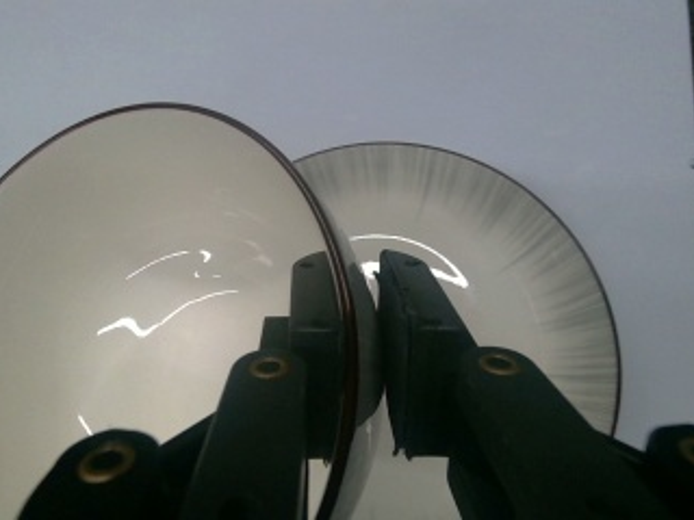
Along the camera's viewing axis, the surface at (x=228, y=339) is 13.4 cm out.
The z-distance from the camera to the surface at (x=632, y=427) is 19.8 cm.
The surface at (x=259, y=404) lies at roughly 5.9 cm from the camera.
Along the camera's viewing axis, the surface at (x=673, y=230) is 22.1 cm out.
The surface at (x=669, y=230) lies at roughly 22.1 cm from the camera.
Of the surface at (x=558, y=89) and the surface at (x=562, y=414), the camera is farther from the surface at (x=558, y=89).
The straight-line distance between the surface at (x=632, y=427) and the surface at (x=669, y=230) is 8.9 cm.
